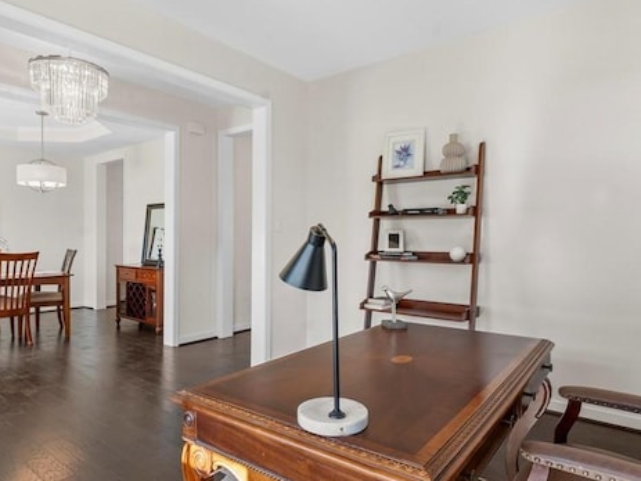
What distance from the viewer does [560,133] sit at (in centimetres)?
298

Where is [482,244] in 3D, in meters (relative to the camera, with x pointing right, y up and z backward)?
(1.19, -0.03, -3.28)

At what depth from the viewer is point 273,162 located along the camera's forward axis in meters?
3.80

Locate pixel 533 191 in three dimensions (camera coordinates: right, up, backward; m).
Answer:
(1.46, 0.33, -3.07)

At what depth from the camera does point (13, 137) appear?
5789 mm

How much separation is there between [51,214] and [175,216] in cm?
351

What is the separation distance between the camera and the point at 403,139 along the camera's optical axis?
3.59m

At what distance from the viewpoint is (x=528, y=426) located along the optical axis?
1.38 metres

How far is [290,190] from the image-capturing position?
399cm

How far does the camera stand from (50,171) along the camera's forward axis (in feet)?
16.4

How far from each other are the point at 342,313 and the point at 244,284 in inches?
82.7

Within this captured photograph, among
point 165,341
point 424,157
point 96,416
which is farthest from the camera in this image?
point 165,341

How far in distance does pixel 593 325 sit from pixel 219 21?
3.18m

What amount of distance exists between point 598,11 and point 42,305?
5.83 m

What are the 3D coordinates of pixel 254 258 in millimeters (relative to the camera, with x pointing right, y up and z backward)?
(-599, -160, -3853)

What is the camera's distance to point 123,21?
8.64 feet

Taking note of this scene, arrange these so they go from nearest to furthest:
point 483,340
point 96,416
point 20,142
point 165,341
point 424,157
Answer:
point 483,340 → point 96,416 → point 424,157 → point 165,341 → point 20,142

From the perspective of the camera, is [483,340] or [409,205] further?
[409,205]

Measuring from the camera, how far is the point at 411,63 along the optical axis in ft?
11.8

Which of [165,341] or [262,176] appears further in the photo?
[165,341]

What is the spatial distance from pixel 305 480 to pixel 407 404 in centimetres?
34

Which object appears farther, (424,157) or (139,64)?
(424,157)

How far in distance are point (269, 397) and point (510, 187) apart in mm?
2584
